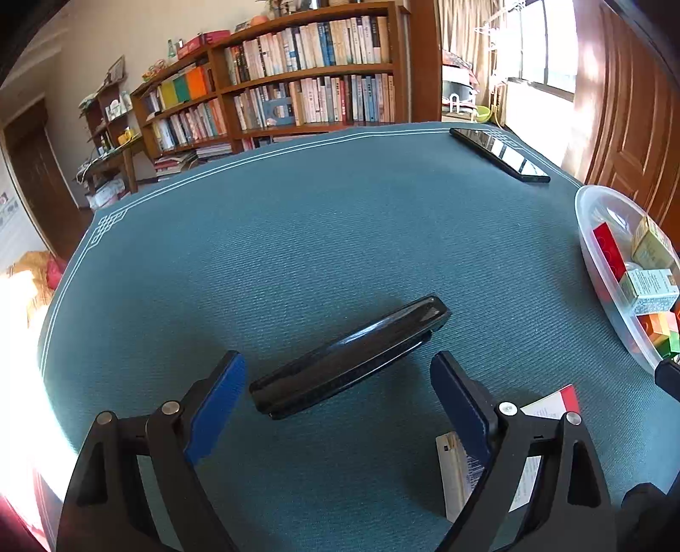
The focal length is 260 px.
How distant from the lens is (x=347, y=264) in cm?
17.6

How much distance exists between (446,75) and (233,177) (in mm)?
4372

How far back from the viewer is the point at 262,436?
4.30 inches

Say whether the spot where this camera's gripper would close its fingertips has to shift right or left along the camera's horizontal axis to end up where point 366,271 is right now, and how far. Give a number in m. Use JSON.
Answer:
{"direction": "right", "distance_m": 0.020}

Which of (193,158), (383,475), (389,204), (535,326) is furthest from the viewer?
(193,158)

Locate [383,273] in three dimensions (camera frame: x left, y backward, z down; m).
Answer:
(-0.031, -0.168, -0.007)

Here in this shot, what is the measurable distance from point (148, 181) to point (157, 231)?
1.846 m

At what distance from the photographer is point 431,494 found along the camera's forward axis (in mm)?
84

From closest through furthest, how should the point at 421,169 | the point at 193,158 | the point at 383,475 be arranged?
the point at 383,475 → the point at 421,169 → the point at 193,158

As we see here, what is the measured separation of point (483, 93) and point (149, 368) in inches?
192.73

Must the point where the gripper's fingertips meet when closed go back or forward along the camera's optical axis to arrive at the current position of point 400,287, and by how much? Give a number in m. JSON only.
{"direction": "forward", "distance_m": 0.029}

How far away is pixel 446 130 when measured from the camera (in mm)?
350

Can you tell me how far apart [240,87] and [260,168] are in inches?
39.38

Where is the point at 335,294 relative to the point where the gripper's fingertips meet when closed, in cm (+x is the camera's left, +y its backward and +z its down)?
(0.0, -3.1, -2.8)

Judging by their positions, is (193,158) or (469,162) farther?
(193,158)

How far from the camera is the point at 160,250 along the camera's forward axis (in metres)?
0.214

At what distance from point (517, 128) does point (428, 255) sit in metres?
4.084

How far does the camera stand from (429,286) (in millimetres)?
158

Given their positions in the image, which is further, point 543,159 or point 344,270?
point 543,159

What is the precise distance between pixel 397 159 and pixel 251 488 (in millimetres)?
328

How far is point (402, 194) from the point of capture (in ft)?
0.743

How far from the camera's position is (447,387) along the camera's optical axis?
92 mm

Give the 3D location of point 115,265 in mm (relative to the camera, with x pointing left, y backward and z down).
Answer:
(240, -210, -20)

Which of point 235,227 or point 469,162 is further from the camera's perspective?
point 469,162

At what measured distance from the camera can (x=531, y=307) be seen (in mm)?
137

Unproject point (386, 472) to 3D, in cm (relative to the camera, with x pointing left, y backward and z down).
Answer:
(-2.3, -9.4, 8.6)

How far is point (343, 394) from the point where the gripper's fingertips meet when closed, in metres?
0.022
